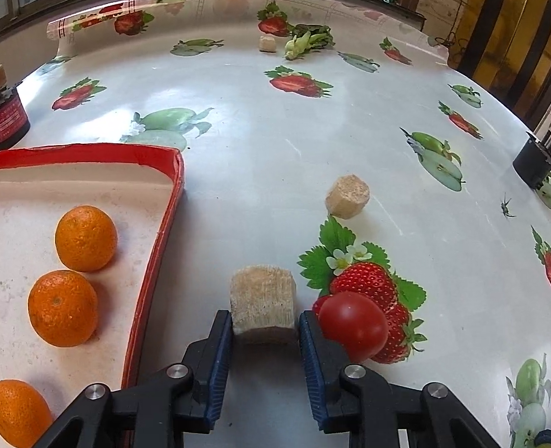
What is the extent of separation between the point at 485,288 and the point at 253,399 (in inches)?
7.04

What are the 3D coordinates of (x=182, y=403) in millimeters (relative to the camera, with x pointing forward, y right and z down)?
(64, -26, 50)

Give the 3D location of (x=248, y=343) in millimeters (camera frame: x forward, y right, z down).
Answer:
(113, -12, 52)

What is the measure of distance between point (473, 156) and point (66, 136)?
17.59 inches

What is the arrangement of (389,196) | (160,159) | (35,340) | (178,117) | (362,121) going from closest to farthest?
(35,340) < (160,159) < (389,196) < (178,117) < (362,121)

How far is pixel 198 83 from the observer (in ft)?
0.883

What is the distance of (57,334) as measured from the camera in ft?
0.274

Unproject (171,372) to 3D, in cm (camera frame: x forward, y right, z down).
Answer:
(7.3, -3.2, 4.5)

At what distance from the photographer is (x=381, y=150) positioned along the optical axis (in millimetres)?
233

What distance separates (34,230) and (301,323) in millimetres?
177

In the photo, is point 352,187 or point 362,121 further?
point 362,121

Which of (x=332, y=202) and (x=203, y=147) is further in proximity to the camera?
(x=203, y=147)

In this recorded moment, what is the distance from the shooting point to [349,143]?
0.230 meters

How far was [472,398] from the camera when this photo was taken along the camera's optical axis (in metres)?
0.110

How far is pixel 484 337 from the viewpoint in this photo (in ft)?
0.445

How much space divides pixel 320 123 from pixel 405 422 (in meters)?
0.238

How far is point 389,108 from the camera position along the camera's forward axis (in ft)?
0.973

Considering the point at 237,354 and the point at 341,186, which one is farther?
the point at 341,186

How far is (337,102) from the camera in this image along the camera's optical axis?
0.909 feet

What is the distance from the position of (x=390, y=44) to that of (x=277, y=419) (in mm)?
688

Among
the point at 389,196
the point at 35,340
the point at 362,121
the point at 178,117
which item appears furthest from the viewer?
the point at 362,121

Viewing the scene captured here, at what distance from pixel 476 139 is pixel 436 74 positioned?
286 millimetres

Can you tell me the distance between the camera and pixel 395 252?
0.167 metres
